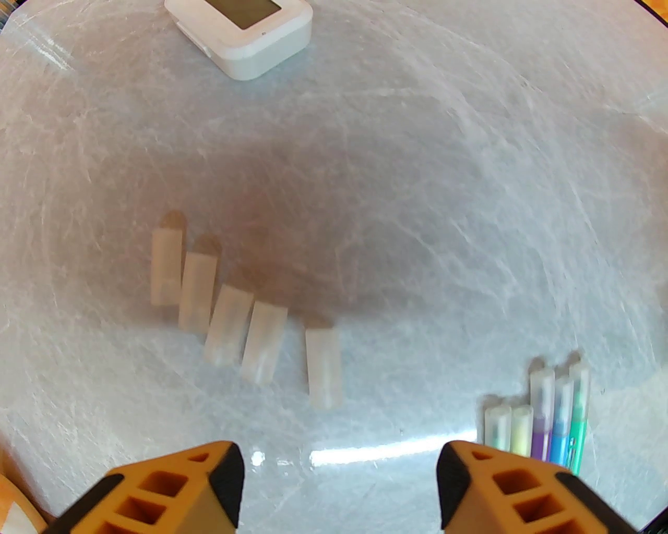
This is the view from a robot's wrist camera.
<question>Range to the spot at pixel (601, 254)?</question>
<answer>The depth is 170 mm.</answer>
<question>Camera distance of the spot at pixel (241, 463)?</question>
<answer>Looks like 88 mm.</answer>
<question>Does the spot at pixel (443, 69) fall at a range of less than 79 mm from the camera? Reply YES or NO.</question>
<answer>NO</answer>
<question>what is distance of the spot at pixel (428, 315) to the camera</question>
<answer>It's about 167 mm away.</answer>
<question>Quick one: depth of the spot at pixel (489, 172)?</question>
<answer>About 165 mm.</answer>
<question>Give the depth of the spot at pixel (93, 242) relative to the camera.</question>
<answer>Estimated at 158 mm.</answer>
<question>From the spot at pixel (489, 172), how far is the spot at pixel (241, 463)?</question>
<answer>Estimated: 173 mm.</answer>
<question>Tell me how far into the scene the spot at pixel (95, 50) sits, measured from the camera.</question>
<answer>It's 153 mm away.</answer>
